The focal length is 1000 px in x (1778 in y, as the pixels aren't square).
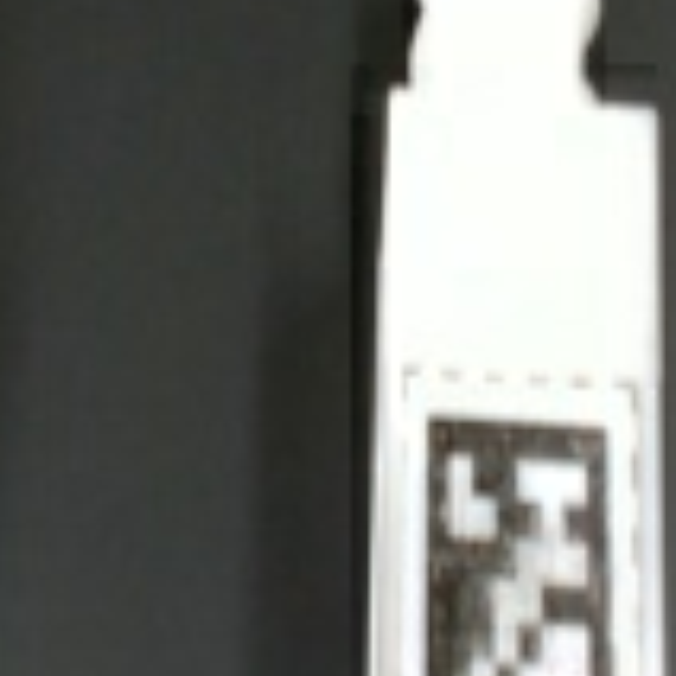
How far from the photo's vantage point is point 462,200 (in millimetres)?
117

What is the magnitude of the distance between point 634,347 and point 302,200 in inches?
2.09

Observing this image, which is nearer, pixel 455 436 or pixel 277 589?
pixel 455 436

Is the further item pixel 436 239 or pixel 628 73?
pixel 628 73

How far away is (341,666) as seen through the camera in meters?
0.136

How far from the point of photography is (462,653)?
0.351 ft

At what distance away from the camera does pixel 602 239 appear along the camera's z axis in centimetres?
11.6

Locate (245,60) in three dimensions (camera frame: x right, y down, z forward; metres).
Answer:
(-0.014, -0.023, 0.152)

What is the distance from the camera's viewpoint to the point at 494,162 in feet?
0.387

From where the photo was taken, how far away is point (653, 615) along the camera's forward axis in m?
0.108

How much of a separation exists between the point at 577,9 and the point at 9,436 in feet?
0.272

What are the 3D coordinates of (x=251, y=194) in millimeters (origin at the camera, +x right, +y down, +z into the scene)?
(-13, -12, 148)

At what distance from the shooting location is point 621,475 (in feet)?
0.363

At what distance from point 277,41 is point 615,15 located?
0.051 metres

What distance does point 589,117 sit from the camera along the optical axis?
11.8 cm

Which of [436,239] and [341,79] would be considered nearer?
[436,239]

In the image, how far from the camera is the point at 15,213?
0.147 meters

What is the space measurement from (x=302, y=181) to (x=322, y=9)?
0.052 feet

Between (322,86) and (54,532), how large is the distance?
53 mm

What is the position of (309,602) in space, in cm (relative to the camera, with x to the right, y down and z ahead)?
(-0.4, 2.1, 13.8)

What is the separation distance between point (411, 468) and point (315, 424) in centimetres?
3.3
